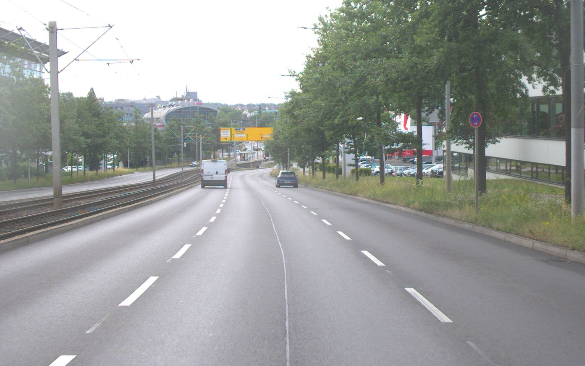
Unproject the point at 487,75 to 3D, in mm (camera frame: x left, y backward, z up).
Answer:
(-6102, -32255, 3182)

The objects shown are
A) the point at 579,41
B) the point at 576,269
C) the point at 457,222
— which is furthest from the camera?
the point at 457,222

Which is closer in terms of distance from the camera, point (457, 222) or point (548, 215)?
point (548, 215)

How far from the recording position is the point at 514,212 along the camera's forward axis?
2656 centimetres

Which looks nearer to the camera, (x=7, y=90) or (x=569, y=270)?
(x=569, y=270)

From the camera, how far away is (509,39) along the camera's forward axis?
94.1 ft

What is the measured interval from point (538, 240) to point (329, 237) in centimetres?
455

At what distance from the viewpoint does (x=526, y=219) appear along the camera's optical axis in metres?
23.5

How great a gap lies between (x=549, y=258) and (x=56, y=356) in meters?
11.4

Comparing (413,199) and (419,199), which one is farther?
(413,199)

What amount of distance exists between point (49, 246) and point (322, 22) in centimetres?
4923

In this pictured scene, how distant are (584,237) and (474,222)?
8344 millimetres

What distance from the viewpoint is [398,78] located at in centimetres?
3095

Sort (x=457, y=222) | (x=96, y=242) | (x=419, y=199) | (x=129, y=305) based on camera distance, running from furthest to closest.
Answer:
(x=419, y=199) → (x=457, y=222) → (x=96, y=242) → (x=129, y=305)

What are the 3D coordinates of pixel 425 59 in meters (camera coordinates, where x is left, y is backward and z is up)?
(-4.22, -32.64, 3.73)

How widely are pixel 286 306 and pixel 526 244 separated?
10.5 metres

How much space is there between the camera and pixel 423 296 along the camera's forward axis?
40.9 ft

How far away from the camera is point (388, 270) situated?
51.0 feet

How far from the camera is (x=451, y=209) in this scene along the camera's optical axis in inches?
1229

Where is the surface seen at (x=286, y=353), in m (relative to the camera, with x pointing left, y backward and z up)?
(0.03, -8.59, -1.42)

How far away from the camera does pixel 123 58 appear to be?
139 ft

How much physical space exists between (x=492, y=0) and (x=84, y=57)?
23.7 metres

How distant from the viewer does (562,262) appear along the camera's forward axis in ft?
55.8
